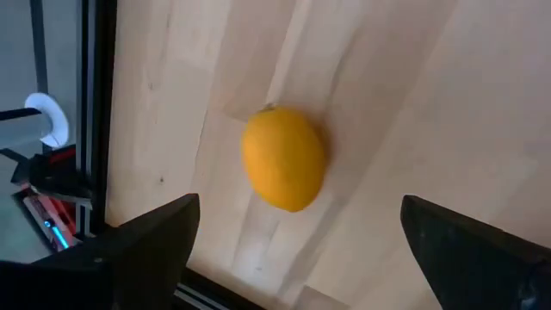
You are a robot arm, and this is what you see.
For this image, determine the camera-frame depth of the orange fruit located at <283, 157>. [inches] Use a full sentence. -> The z-distance from the camera to the orange fruit located at <283, 157> is 7.5 in.
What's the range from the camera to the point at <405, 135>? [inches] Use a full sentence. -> The camera sees the point at <405, 135> at a depth of 7.9 in.
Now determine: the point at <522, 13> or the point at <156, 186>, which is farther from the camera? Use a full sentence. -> Looking at the point at <522, 13> and the point at <156, 186>, the one further back is the point at <156, 186>.
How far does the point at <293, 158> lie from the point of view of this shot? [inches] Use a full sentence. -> The point at <293, 158> is at a depth of 7.4 in.
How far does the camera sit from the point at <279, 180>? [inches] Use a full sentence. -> The point at <279, 180> lies at roughly 7.7 in from the camera.
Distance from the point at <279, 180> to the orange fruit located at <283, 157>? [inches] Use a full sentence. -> The vector from the orange fruit located at <283, 157> to the point at <279, 180> has a length of 0.7 in.
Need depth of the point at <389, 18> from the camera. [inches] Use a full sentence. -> The estimated depth of the point at <389, 18> from the camera is 7.1 in.
